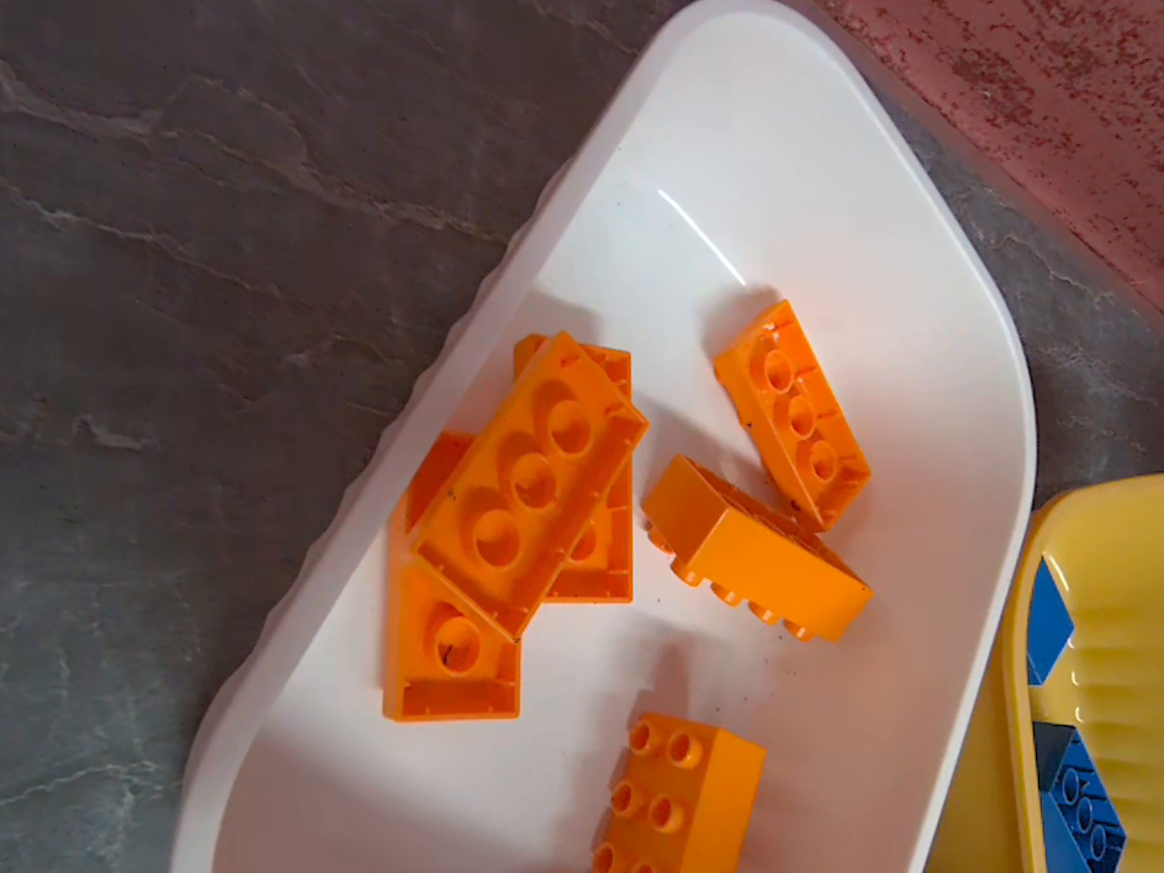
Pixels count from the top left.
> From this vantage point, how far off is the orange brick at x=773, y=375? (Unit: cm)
Approx. 26.7 centimetres.
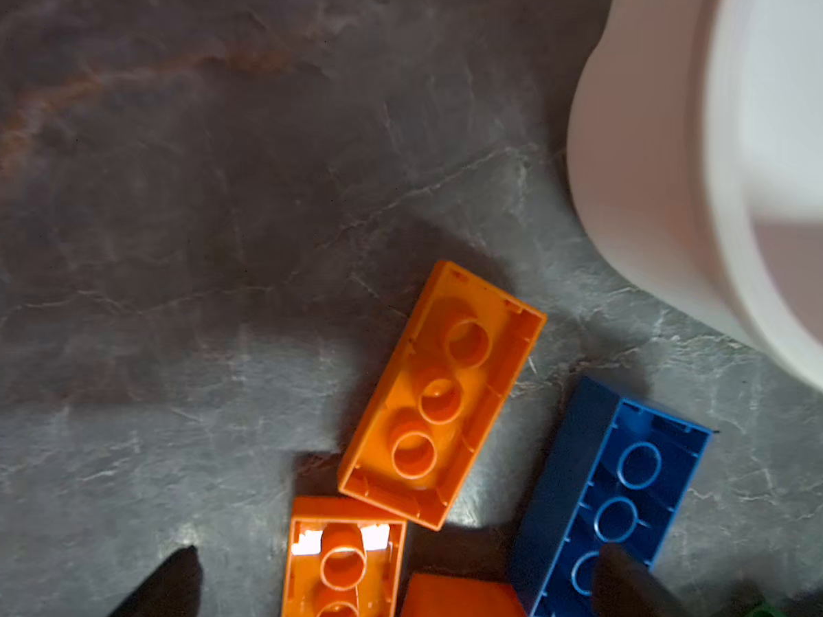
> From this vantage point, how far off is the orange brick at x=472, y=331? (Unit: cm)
Approx. 12.8 centimetres.
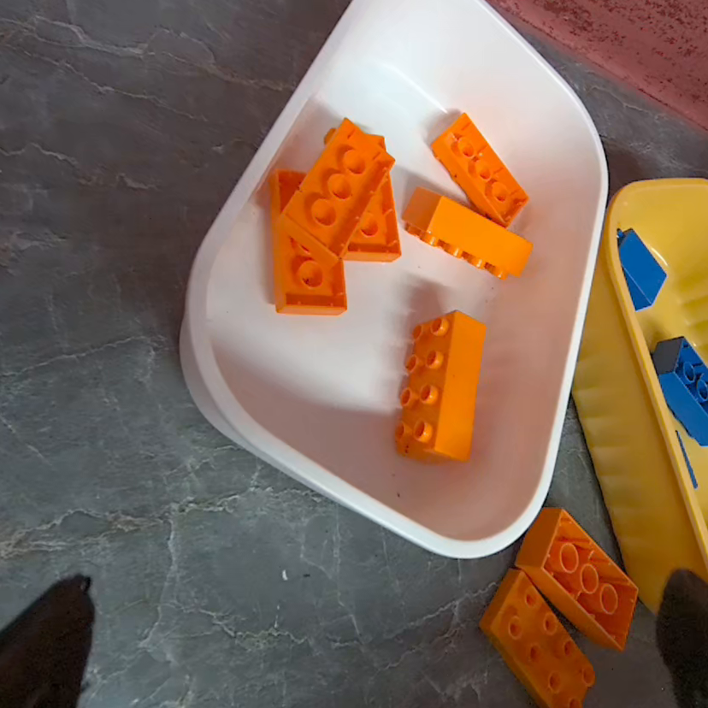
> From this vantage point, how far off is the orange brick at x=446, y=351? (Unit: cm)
Approx. 27.1 centimetres.
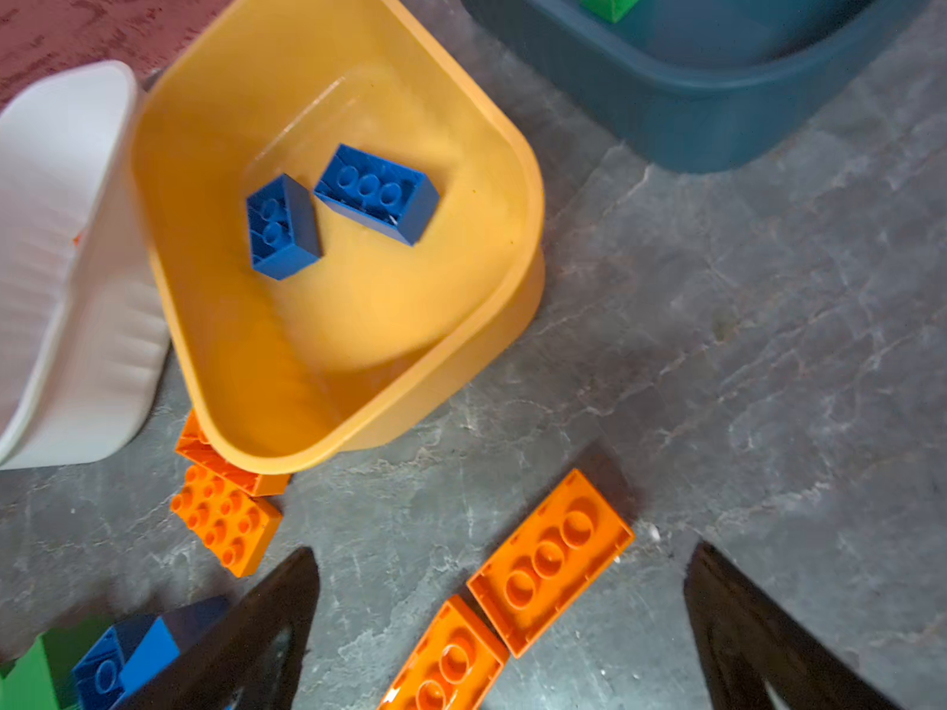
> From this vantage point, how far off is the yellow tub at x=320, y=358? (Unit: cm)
Approx. 22.5 centimetres.
